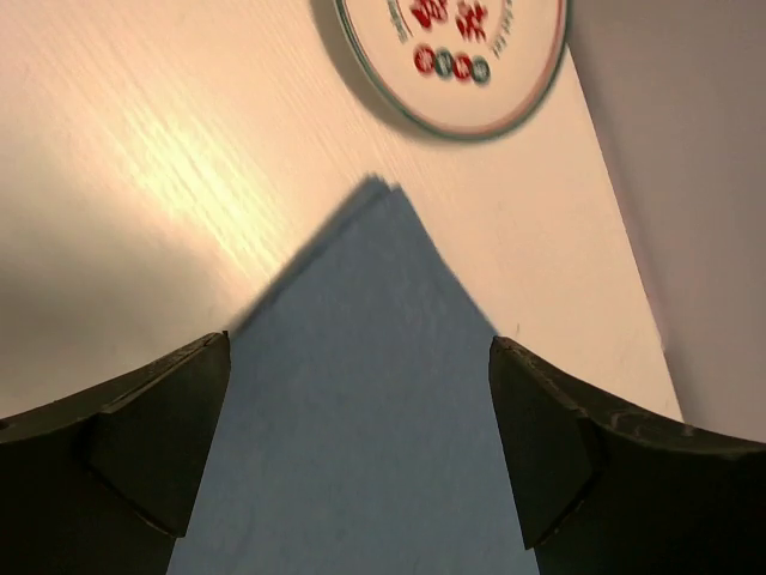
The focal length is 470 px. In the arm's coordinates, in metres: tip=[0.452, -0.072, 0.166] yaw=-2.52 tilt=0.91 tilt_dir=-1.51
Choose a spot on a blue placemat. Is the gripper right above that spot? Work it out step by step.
Blue placemat: at (354, 461)
Spot straight below the gripper: (220, 289)
Gap right in the image ≈ 0.088 m
Gap up in the image ≈ -0.132 m
Image right, in the arm's axes = (cos(yaw), sin(yaw)) = (cos(-2.52), sin(-2.52)) = (-0.813, -0.582)
Image up, in the arm's axes = (-sin(yaw), cos(yaw)) = (0.582, -0.813)
Move = gap right × image right + gap up × image up = 0.088 × (-0.813, -0.582) + (-0.132) × (0.582, -0.813) = (-0.148, 0.056) m
Target = tip + move = (0.452, -0.072) + (-0.148, 0.056) = (0.304, -0.016) m
Length of the move = √((-0.148)² + 0.056²) = 0.158 m
Lined up (within 0.02 m)? 0.158 ≥ 0.02, so no
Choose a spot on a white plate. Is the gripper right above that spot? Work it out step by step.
White plate: at (467, 68)
Spot straight below the gripper: (220, 289)
Gap right in the image ≈ 0.173 m
Gap up in the image ≈ 0.145 m
Image right, in the arm's axes = (cos(yaw), sin(yaw)) = (cos(-2.52), sin(-2.52)) = (-0.813, -0.582)
Image up, in the arm's axes = (-sin(yaw), cos(yaw)) = (0.582, -0.813)
Move = gap right × image right + gap up × image up = 0.173 × (-0.813, -0.582) + 0.145 × (0.582, -0.813) = (-0.056, -0.219) m
Target = tip + move = (0.452, -0.072) + (-0.056, -0.219) = (0.396, -0.291) m
Length of the move = √((-0.056)² + (-0.219)²) = 0.226 m
Lined up (within 0.02 m)? 0.226 ≥ 0.02, so no
